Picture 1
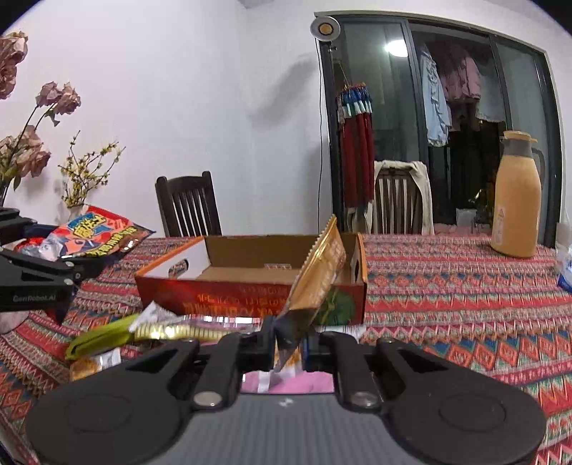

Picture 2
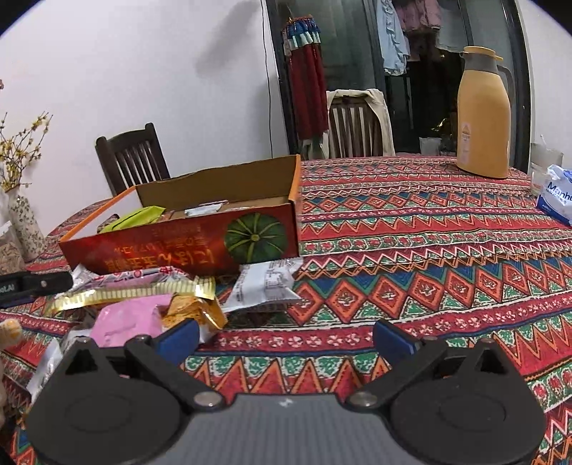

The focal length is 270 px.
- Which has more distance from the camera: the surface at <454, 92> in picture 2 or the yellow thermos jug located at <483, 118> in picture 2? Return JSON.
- {"result": "surface at <454, 92> in picture 2"}
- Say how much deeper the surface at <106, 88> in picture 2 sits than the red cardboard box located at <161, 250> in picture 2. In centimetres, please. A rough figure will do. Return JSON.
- {"result_cm": 49}
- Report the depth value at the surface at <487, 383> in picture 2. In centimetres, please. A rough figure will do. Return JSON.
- {"result_cm": 5}
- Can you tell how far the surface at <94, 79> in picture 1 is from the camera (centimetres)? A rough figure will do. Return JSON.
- {"result_cm": 55}
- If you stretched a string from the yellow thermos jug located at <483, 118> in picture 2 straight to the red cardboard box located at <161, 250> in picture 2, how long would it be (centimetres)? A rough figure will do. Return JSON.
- {"result_cm": 64}
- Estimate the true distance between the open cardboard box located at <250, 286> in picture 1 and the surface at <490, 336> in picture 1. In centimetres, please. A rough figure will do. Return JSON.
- {"result_cm": 31}
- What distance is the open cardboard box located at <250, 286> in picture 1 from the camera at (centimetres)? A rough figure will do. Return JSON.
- {"result_cm": 31}
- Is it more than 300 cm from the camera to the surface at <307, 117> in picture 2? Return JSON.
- {"result": false}
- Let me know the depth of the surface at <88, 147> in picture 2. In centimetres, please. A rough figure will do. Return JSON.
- {"result_cm": 72}
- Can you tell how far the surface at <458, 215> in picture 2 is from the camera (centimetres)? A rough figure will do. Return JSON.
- {"result_cm": 32}
